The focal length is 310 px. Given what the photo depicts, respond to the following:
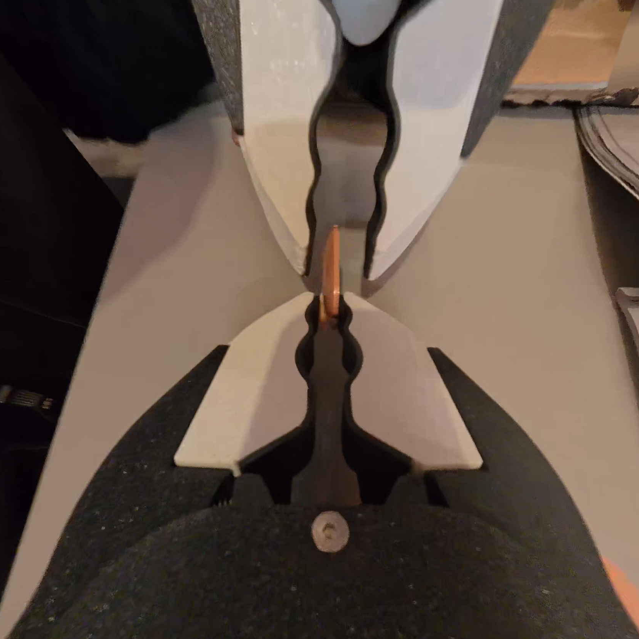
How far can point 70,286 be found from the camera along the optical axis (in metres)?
0.204

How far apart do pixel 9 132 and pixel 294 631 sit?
262 mm

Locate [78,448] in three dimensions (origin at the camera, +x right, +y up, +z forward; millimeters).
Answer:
(-137, -74, 182)

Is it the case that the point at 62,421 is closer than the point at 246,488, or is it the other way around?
the point at 246,488

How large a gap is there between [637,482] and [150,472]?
0.185 m

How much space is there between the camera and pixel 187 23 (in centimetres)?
20.3

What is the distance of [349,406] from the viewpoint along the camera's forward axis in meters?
0.076

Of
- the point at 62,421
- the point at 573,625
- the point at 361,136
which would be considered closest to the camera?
the point at 573,625

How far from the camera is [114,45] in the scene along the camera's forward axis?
0.209 m

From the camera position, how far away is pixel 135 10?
196 mm

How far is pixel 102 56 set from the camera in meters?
0.214

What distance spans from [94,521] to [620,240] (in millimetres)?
243

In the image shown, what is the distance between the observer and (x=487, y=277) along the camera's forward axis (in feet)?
0.558

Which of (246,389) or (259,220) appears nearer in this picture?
(246,389)

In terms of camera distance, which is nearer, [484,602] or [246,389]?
[484,602]

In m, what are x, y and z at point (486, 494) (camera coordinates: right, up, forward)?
(0.032, -0.034, 0.058)

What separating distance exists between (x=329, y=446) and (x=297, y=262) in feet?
0.307

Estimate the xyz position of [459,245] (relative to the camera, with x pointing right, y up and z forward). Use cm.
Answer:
(8.4, 4.3, 18.0)

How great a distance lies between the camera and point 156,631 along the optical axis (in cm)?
4.0

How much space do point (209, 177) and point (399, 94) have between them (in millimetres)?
185

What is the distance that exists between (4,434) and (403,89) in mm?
242

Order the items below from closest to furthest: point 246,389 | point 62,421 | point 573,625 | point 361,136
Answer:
1. point 573,625
2. point 246,389
3. point 62,421
4. point 361,136

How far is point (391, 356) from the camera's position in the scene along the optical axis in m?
0.090
